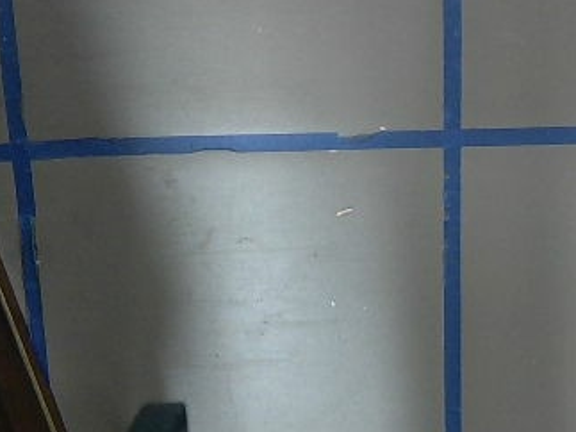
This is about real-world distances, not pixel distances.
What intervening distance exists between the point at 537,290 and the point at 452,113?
0.371 feet

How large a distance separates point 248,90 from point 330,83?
4.5cm

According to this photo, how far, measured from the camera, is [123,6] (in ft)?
1.490

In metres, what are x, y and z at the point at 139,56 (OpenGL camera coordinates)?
(-0.079, 0.086, -0.459)

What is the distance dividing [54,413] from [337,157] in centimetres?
21.7

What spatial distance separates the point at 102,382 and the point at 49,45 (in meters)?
0.191

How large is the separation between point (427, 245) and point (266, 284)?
0.094 meters

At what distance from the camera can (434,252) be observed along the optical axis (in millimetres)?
467

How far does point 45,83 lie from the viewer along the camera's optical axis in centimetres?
46.6

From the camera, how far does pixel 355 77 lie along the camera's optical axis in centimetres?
45.1

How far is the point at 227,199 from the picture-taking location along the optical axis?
47.0 cm

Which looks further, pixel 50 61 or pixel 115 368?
pixel 115 368

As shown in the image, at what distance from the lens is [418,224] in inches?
18.27

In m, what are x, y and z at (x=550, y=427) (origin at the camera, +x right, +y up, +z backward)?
(0.155, -0.126, -0.482)

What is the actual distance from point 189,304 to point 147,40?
0.485ft

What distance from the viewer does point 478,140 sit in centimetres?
45.3

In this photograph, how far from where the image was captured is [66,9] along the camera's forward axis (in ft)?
1.500

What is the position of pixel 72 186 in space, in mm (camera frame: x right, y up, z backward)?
(-118, 16, -476)

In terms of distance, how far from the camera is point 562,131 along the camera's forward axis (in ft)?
1.469

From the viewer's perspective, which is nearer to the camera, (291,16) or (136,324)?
(291,16)

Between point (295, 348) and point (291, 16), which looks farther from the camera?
point (295, 348)
